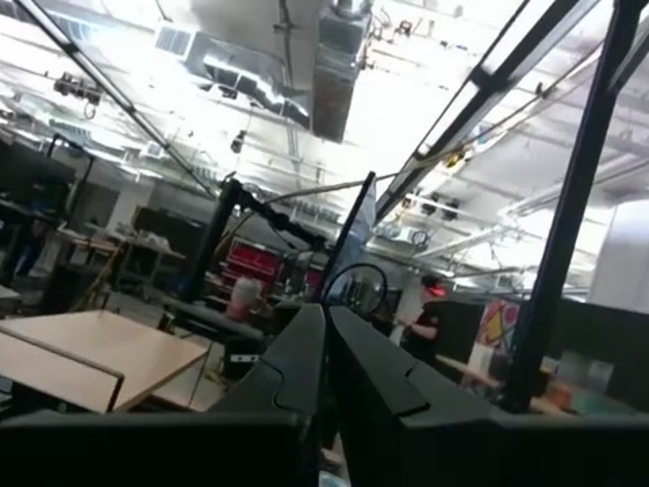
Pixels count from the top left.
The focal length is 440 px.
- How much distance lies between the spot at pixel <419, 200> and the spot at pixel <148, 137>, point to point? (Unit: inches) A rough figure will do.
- 131 in
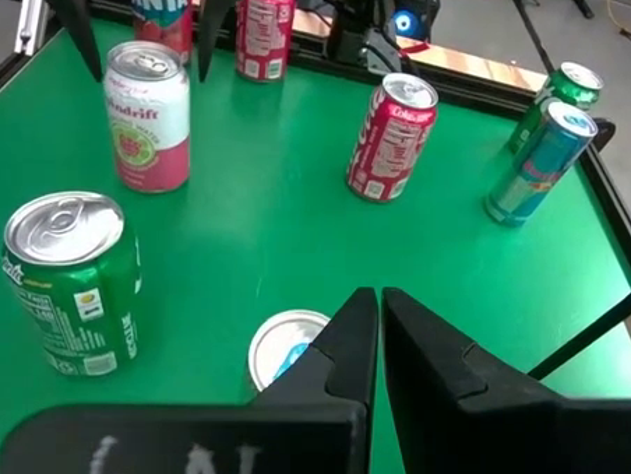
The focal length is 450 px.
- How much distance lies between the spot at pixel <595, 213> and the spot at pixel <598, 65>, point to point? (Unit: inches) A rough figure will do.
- 124 in
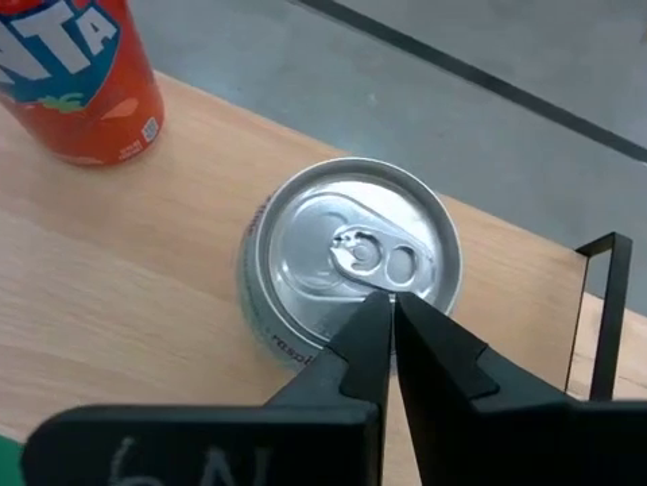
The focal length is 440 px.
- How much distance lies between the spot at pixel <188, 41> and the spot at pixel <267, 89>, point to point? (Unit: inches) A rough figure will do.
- 12 in
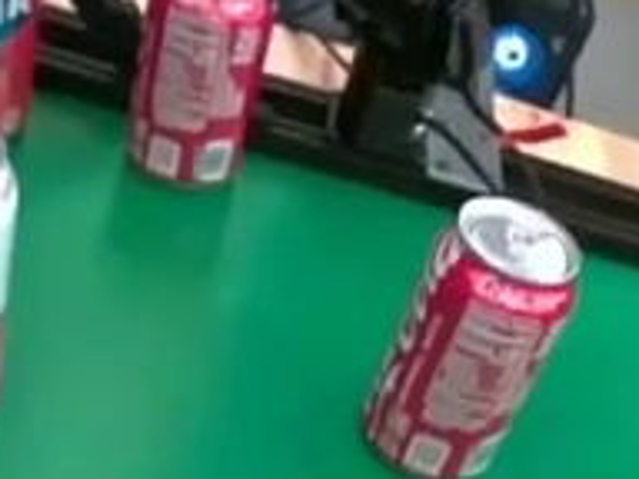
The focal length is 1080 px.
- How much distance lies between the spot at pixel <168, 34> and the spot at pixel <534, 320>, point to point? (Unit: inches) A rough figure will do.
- 10 in
